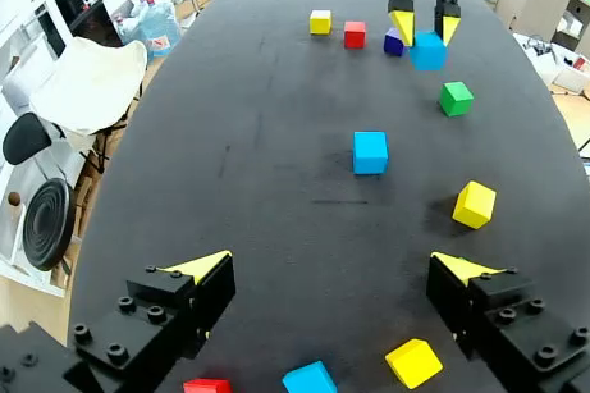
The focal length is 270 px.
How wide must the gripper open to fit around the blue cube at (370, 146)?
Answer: 31mm
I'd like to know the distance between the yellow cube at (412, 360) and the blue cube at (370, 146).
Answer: 191mm
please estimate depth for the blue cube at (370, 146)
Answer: 253mm
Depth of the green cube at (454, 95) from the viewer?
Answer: 291mm
